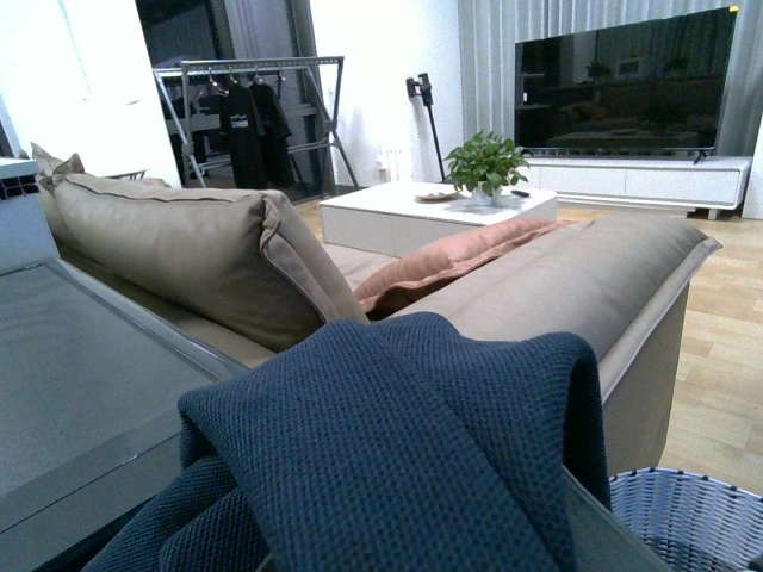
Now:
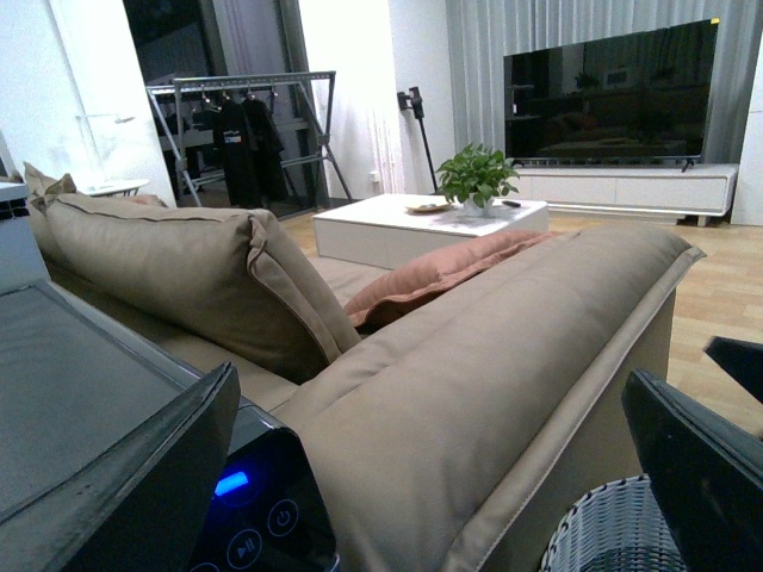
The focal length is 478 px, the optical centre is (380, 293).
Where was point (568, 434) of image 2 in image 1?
hidden
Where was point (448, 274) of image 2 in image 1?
[460, 261]
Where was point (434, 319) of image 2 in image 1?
[448, 305]
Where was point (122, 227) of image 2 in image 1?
[131, 207]
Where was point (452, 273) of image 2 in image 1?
[464, 260]
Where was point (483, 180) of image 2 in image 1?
[492, 168]
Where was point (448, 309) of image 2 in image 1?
[461, 295]
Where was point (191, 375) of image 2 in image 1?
[208, 354]
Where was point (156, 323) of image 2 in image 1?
[165, 305]
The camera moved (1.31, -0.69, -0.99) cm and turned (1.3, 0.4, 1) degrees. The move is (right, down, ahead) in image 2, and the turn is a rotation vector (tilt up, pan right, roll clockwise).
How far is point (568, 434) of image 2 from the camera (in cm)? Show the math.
Match in image 1: hidden, so can't triangulate
Depth by eye ≈ 50.5 cm
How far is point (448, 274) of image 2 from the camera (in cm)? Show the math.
Match in image 1: (460, 261)
Lens distortion: small
With the camera's turn undone = (460, 261) rotated by (-1.3, -0.4, -1) degrees = (456, 271)
Parallax in x = 456 - 448 = 8 px, too small to triangulate
Depth by eye ≈ 88.7 cm
